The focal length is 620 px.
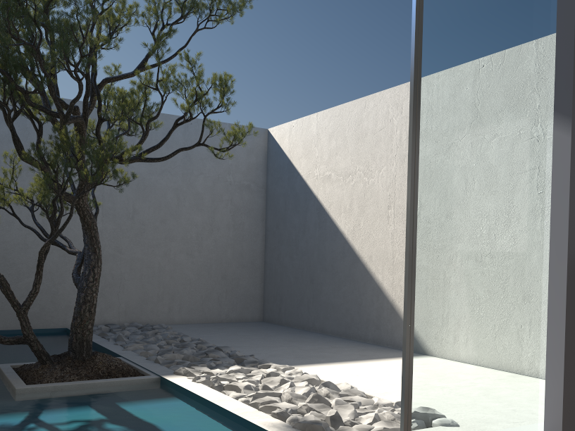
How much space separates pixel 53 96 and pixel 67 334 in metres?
4.10

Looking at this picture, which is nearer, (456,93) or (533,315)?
(456,93)

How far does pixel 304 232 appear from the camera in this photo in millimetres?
8033

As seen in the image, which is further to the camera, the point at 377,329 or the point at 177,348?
the point at 377,329

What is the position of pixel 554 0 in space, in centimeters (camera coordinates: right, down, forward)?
(130, -104, 312)

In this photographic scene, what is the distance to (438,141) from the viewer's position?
269 cm

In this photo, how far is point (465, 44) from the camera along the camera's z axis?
9.15ft

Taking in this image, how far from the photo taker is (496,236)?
9.36 ft

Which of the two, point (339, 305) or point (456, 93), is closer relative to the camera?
point (456, 93)

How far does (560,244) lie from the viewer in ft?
9.74

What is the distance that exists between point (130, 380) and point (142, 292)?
3.54m

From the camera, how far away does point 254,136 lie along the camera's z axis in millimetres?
8912

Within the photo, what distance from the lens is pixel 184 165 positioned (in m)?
8.35

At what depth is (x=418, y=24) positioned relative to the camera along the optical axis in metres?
2.64

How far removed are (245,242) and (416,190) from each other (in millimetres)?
6289

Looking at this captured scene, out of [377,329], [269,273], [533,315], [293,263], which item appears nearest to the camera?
[533,315]

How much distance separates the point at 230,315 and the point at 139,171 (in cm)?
231

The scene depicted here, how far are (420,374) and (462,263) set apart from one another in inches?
20.8

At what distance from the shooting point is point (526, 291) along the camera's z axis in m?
2.95

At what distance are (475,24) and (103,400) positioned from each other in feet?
10.2

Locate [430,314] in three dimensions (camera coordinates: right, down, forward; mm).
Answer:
(611, 421, 2626)

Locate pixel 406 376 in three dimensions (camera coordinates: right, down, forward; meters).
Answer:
(0.49, 0.66, 2.53)

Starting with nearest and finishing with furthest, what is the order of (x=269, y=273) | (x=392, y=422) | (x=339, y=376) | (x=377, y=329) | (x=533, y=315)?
(x=533, y=315), (x=392, y=422), (x=339, y=376), (x=377, y=329), (x=269, y=273)
